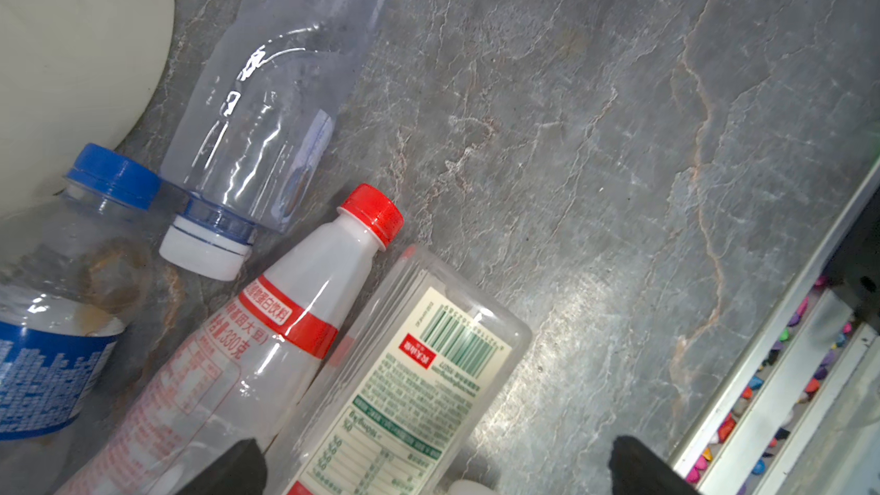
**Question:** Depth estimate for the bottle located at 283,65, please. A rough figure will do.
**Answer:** roughly 6 inches

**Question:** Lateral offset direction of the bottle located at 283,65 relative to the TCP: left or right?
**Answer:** left

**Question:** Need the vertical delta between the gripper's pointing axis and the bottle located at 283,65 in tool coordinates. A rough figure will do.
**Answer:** 4 inches up

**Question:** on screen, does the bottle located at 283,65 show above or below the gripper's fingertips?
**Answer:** above

